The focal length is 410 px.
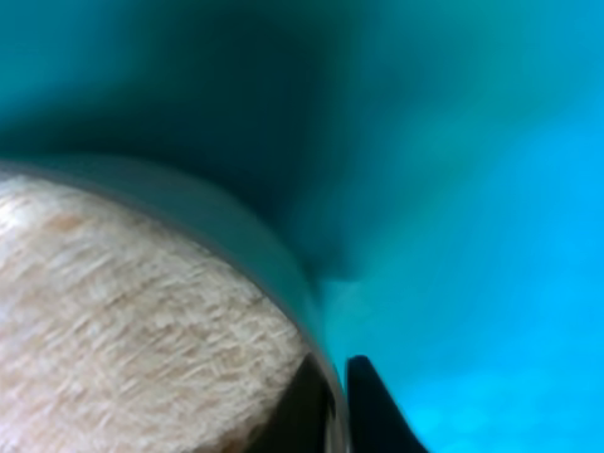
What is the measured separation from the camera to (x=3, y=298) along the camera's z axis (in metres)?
0.108

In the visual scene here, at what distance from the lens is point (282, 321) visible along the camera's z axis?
111 mm

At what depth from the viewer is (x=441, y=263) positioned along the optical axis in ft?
0.358

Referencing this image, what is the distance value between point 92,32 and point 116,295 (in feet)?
0.201

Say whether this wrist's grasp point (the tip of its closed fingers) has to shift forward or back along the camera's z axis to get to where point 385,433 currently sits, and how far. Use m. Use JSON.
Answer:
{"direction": "back", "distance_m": 0.037}

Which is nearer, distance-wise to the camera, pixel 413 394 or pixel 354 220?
pixel 354 220

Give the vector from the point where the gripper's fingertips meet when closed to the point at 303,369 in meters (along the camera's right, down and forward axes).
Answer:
(-0.007, -0.005, -0.013)

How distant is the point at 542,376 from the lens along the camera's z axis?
12.6 centimetres

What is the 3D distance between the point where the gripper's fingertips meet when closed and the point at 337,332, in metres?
0.026

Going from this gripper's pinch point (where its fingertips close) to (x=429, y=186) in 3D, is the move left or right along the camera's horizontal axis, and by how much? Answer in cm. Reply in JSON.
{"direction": "right", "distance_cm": 2.4}

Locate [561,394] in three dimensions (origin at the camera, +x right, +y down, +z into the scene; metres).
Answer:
(0.087, 0.057, 0.129)

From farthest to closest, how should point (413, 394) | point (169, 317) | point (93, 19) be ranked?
point (413, 394)
point (169, 317)
point (93, 19)

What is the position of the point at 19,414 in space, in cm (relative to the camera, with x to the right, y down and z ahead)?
(-7.6, 5.1, 11.7)

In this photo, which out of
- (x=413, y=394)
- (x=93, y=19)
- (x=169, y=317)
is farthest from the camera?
(x=413, y=394)

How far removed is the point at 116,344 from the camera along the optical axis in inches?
4.41

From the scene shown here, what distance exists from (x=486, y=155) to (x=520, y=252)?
1.20 inches

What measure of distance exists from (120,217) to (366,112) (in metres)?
0.064

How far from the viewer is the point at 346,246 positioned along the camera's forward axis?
10.8 cm

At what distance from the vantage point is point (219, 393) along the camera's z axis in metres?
0.117

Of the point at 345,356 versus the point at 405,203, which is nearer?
the point at 405,203

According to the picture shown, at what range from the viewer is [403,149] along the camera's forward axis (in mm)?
96

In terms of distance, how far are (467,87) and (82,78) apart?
0.085m

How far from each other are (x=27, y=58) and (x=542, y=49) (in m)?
0.112

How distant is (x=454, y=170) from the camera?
98mm

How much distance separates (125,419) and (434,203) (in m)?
0.104

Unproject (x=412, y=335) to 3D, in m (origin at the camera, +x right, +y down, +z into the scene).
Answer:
(0.033, 0.033, 0.120)

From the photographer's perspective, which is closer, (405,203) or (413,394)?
(405,203)
